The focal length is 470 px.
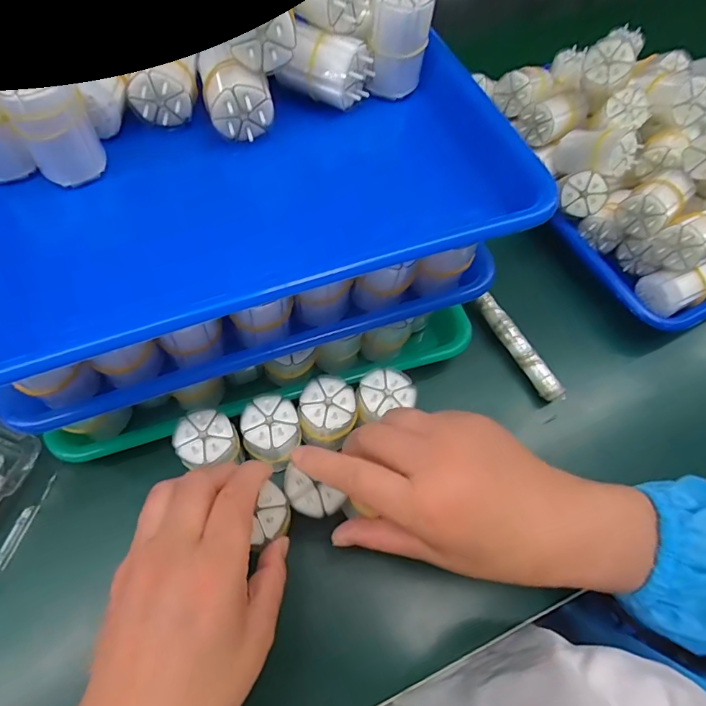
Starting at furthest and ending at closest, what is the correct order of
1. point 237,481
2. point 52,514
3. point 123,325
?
1. point 52,514
2. point 123,325
3. point 237,481

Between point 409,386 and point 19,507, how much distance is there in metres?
0.290

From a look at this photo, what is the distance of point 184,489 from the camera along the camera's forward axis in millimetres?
243

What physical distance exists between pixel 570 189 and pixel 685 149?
93 millimetres

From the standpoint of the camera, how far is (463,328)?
1.282 ft

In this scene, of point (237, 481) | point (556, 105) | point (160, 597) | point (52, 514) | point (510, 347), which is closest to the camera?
point (160, 597)

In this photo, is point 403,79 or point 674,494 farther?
point 403,79

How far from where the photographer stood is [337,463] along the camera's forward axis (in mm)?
245

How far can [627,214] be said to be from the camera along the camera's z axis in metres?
0.424

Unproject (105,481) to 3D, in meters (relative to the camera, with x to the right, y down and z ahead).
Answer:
(-0.190, 0.099, 0.338)

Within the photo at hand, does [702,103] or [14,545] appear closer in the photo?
[14,545]

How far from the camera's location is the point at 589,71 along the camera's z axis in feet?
1.443

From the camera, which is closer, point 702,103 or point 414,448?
point 414,448

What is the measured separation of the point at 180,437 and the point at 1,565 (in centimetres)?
15.3

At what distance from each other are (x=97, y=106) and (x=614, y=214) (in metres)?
0.414

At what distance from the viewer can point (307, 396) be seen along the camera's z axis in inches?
12.36

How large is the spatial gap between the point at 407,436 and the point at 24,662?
290 millimetres

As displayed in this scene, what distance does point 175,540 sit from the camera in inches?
8.59

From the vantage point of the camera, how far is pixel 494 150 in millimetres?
297

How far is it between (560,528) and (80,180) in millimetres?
334

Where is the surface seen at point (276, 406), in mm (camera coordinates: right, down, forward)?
(-52, 37, 307)

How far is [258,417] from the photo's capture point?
302mm

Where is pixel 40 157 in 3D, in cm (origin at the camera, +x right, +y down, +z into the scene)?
(-18.3, -11.3, 26.5)
